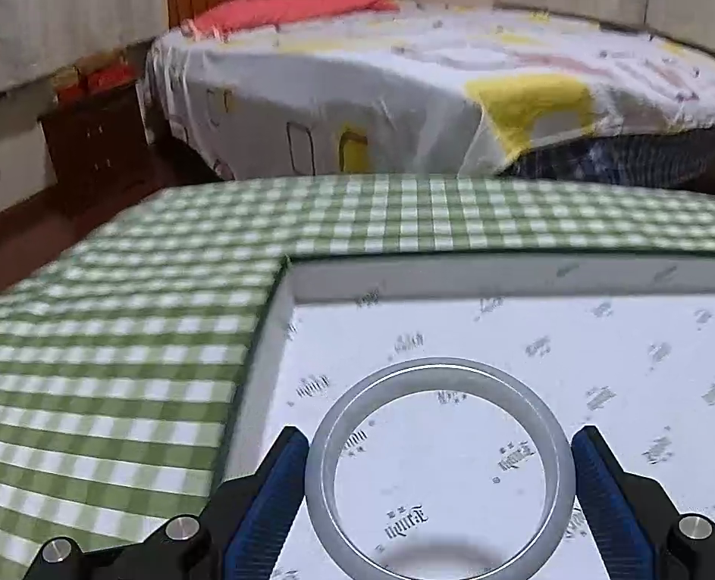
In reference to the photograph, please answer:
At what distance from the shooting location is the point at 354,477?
19.8 centimetres

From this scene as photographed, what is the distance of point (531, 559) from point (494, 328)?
7.20 inches

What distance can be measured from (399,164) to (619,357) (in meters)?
0.44

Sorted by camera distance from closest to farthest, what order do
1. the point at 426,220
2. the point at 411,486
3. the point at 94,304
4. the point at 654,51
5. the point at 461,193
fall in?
the point at 411,486, the point at 94,304, the point at 426,220, the point at 461,193, the point at 654,51

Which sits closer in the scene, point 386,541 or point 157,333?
point 386,541

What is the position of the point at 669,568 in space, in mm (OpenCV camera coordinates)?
(48, 45, 53)

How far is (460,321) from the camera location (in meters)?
0.28

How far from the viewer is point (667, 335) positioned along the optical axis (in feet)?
0.80

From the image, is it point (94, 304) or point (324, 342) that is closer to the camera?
point (324, 342)

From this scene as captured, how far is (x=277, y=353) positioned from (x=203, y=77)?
1.27m

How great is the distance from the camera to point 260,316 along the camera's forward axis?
24.6 centimetres

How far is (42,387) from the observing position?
26.6cm

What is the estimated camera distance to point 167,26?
1865 mm

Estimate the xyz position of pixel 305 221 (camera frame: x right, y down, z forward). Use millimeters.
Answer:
(-49, -64, 436)

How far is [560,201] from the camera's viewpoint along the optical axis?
430 millimetres

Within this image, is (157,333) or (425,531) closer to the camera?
(425,531)

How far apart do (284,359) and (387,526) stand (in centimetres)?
11.8

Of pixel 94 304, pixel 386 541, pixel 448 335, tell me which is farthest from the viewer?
pixel 94 304

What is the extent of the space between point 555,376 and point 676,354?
83 mm

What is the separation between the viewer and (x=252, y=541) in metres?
0.08

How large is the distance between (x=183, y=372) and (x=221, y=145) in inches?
44.55

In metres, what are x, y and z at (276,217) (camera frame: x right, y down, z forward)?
(-0.080, -0.070, 0.450)

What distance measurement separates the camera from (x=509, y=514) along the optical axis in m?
0.17
